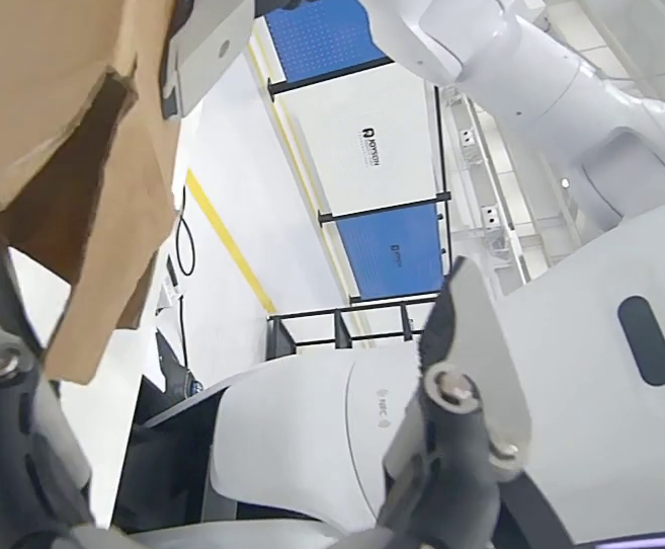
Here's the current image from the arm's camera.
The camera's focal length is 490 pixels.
Comparing the spot at (x=195, y=454) with the carton located at (x=55, y=33), the nearer to the camera is the carton located at (x=55, y=33).
distance from the spot at (x=195, y=454) to the carton located at (x=55, y=33) is roughly 70.6 cm
The spot at (x=379, y=106) lies at roughly 348.2 cm from the camera.
In this photo, of the spot at (x=450, y=471) and the spot at (x=476, y=195), the more distant one is the spot at (x=476, y=195).
The camera is separated from the spot at (x=103, y=0) by 9.2 cm.
The z-distance from the camera to the spot at (x=427, y=498) is 7.8 cm.
The range from the camera to the spot at (x=264, y=213) is 291.7 cm.
Straight-line distance, the spot at (x=103, y=0) to the spot at (x=476, y=195): 512.0 cm.
